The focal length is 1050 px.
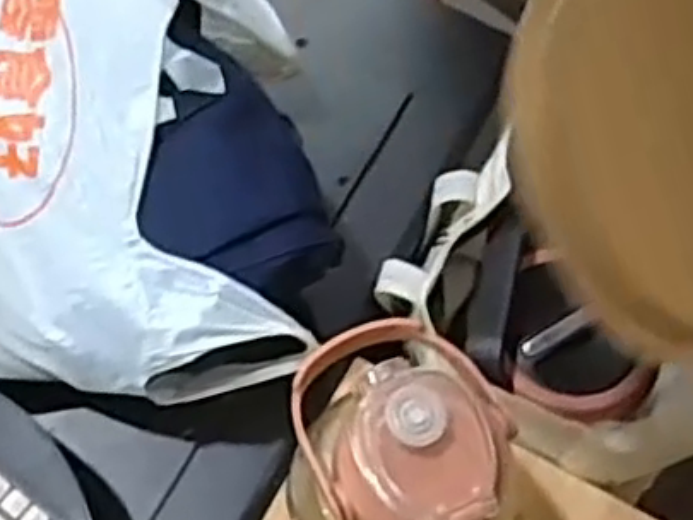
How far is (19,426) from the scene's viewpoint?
1.941 ft

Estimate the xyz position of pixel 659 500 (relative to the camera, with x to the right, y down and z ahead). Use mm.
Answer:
(391, 301, 1343)

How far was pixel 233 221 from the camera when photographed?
595 millimetres

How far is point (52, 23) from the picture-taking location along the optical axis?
0.60 meters

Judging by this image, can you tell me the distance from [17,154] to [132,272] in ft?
0.32

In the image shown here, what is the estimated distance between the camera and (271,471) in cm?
67.3

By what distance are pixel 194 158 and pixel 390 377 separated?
17.9 cm

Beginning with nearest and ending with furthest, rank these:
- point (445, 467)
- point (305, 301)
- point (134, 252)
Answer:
point (445, 467)
point (134, 252)
point (305, 301)

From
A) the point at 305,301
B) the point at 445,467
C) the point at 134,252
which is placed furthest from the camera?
the point at 305,301

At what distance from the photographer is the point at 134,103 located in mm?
590

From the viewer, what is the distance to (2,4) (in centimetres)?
60.8

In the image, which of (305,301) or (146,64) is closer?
(146,64)

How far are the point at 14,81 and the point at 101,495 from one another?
0.26 meters

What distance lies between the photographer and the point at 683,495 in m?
1.34

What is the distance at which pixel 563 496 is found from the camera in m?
0.69

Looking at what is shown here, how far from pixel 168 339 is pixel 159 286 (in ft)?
0.10

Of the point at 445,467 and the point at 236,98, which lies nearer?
the point at 445,467

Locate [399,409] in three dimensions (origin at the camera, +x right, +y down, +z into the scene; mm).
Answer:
(25, 71, 499)

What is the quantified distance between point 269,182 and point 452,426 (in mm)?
189

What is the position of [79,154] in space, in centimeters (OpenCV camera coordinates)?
(-15.1, -6.0, 58.7)

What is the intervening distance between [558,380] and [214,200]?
26.1 centimetres

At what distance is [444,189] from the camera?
74.4 centimetres
